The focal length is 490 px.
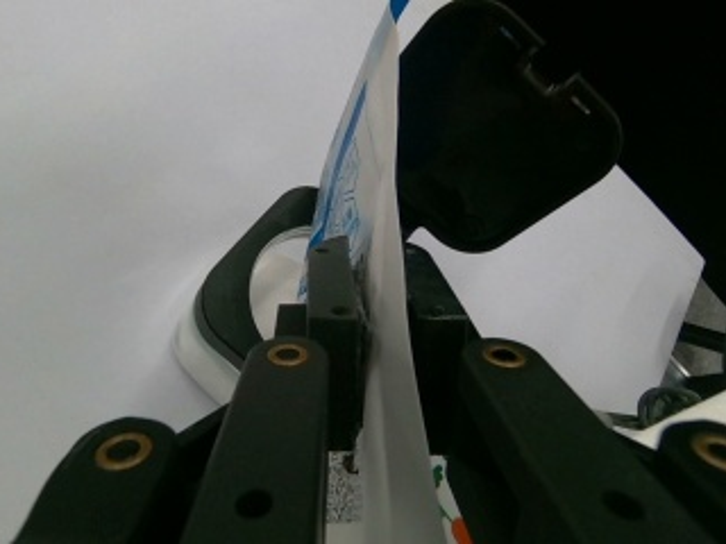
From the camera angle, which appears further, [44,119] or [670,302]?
[670,302]

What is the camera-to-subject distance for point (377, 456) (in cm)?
8.4

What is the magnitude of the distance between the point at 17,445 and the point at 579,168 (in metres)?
0.230

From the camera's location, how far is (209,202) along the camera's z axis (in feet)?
0.836

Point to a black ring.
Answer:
(234, 282)

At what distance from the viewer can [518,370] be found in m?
0.073

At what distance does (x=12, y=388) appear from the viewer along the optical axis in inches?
7.37

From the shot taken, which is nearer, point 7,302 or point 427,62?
point 427,62

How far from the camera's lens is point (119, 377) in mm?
207

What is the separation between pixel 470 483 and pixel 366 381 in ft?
0.080

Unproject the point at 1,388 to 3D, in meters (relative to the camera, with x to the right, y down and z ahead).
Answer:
(-0.147, 0.048, 0.185)

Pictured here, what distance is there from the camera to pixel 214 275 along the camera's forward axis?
16.0 centimetres

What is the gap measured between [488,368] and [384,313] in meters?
0.023

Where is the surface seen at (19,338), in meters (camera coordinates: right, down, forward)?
(-0.145, 0.028, 0.194)

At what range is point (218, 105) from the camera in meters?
0.277

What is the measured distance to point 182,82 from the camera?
27.0cm

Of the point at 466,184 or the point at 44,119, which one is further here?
the point at 44,119

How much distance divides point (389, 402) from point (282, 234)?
10.6 centimetres
